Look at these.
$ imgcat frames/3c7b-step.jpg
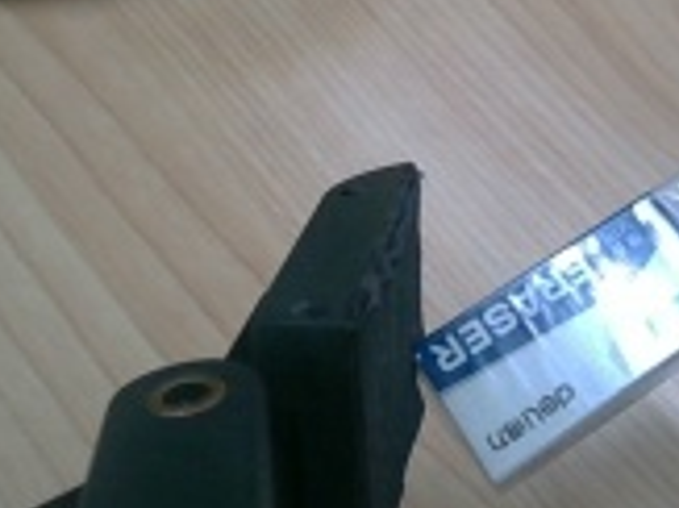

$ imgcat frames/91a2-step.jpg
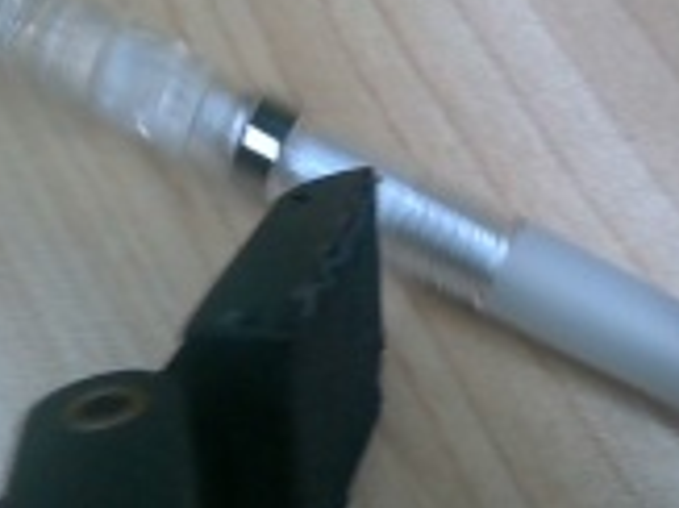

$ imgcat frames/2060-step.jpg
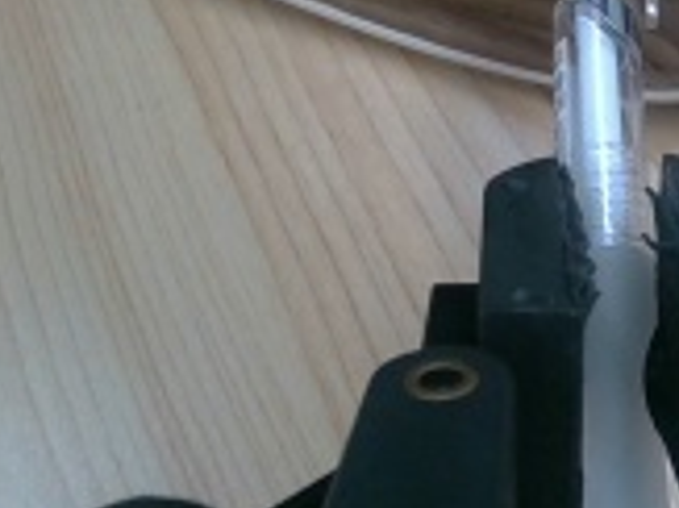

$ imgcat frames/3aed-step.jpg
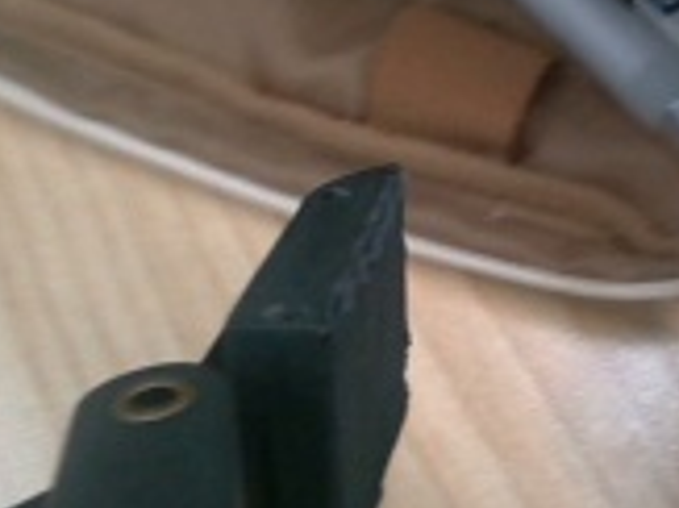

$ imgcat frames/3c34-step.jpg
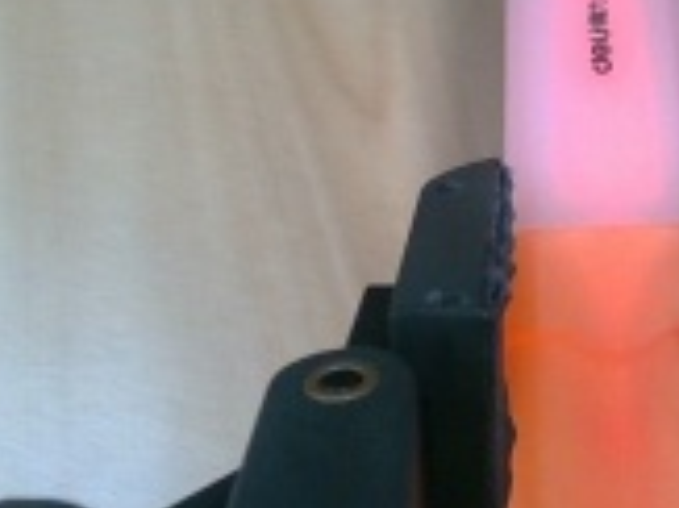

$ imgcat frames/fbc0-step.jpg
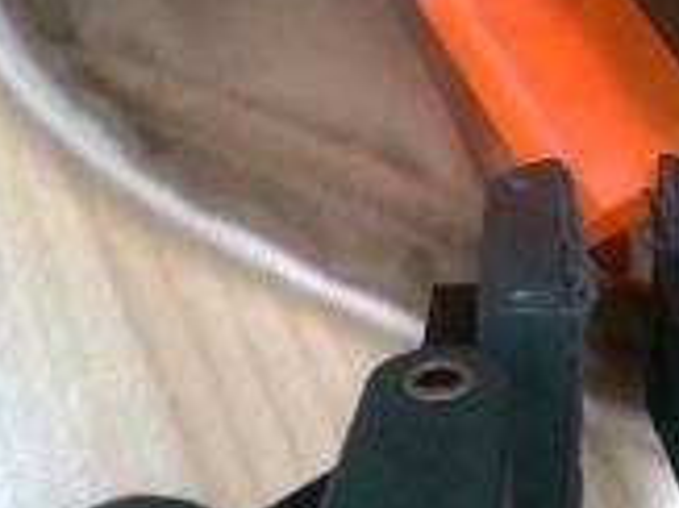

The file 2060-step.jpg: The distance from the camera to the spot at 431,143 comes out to 184 millimeters.
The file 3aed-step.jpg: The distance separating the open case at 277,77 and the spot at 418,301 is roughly 45 millimeters.
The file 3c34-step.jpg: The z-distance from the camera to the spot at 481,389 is 69 millimeters.
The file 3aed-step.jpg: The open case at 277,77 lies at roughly 156 millimeters from the camera.
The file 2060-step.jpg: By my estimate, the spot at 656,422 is 86 millimeters from the camera.
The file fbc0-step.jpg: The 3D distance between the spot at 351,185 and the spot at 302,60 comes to 21 millimeters.
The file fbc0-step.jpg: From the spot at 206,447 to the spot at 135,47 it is 57 millimeters.
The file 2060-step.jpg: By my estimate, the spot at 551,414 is 73 millimeters from the camera.
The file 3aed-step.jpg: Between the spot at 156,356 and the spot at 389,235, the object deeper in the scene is the spot at 156,356.
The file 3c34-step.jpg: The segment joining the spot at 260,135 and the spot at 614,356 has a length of 106 millimeters.
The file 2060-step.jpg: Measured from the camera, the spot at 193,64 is 206 millimeters away.
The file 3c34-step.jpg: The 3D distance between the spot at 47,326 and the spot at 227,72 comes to 56 millimeters.
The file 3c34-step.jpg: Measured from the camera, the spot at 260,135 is 172 millimeters away.
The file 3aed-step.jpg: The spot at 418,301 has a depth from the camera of 145 millimeters.
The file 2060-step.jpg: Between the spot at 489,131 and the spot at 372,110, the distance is 25 millimeters.
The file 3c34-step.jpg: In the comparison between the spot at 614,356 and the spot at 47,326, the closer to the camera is the spot at 614,356.
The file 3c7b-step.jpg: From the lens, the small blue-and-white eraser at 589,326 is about 84 millimeters away.
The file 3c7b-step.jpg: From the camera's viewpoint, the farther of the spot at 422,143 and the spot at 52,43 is the spot at 52,43.
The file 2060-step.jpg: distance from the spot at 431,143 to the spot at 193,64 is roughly 58 millimeters
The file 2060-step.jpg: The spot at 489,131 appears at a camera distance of 181 millimeters.
